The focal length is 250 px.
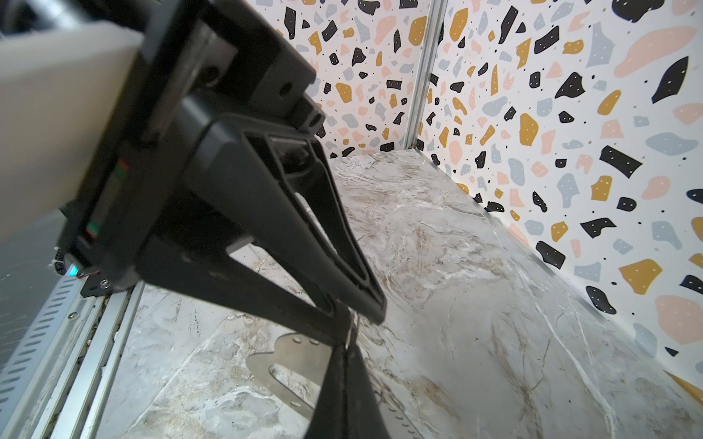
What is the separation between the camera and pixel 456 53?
2.124 ft

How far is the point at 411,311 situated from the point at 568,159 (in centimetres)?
39.0

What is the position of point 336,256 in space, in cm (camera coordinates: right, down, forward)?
(-0.3, 1.3, 8.9)

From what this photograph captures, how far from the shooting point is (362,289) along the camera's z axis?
0.319 ft

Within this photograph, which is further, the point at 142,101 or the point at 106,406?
the point at 106,406

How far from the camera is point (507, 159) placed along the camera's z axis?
0.563 m

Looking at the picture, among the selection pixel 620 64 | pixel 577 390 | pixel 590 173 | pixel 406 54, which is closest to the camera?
pixel 577 390

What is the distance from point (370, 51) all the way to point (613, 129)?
564 mm

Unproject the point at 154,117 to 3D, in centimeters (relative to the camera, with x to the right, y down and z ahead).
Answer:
(-5.3, -2.6, 6.9)

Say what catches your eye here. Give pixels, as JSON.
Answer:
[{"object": "keyring", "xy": [285, 361]}]

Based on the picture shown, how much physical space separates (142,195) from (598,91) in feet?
1.969

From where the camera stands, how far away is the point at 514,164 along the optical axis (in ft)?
1.798

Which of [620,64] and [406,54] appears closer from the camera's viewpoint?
[620,64]

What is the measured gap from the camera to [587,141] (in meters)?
0.420

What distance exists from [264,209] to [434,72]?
2.730ft

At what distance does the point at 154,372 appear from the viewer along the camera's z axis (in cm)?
31.7

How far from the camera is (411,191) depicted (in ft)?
2.149

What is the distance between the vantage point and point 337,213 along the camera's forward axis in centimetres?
11.1
